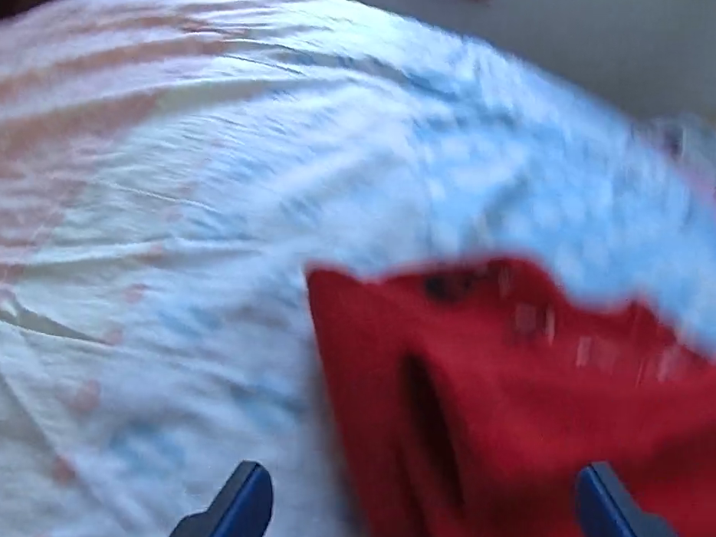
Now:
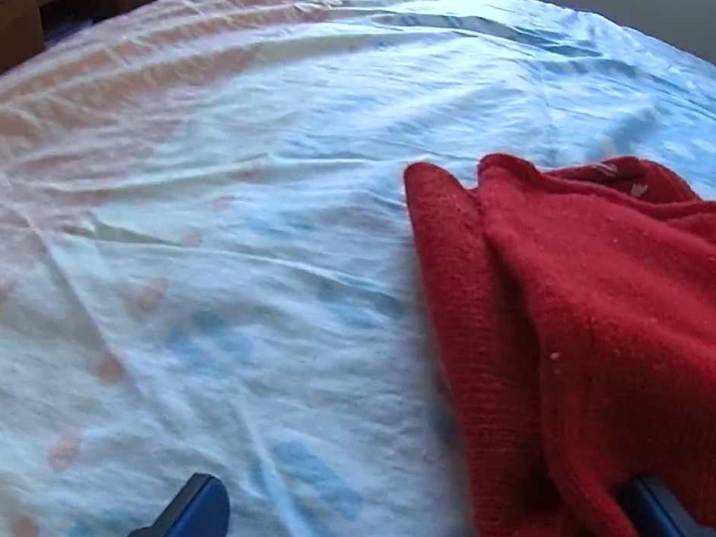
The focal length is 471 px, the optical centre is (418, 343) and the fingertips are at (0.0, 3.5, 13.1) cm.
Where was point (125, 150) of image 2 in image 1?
[34, 214]
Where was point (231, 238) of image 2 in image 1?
[150, 337]
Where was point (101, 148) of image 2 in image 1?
[11, 209]
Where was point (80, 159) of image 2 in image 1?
out of view
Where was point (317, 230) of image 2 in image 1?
[225, 328]
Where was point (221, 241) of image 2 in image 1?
[141, 339]
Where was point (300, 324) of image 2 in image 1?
[222, 428]
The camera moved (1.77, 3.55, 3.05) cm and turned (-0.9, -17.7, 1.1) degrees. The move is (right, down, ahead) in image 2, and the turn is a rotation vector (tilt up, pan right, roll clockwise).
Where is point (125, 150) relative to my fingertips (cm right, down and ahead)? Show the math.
In image 1: (34, 214)
Lens distortion: too large to triangulate
Depth by eye: about 19.9 cm
Right of the camera: about -15.6 cm
Down from the camera: about -10.3 cm
From the fingertips = (right, down, depth) - fingertips = (-15.6, -10.3, 19.9) - (0.0, 3.5, 13.1) = (-15.6, -13.8, 6.8) cm
Between the fingers? no
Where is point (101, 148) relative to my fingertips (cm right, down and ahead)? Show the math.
In image 1: (11, 209)
Lens distortion: too large to triangulate
Depth by eye: about 19.7 cm
Right of the camera: about -17.3 cm
Down from the camera: about -10.6 cm
From the fingertips = (right, down, depth) - fingertips = (-17.3, -10.6, 19.7) - (0.0, 3.5, 13.1) = (-17.3, -14.1, 6.6) cm
Between the fingers? no
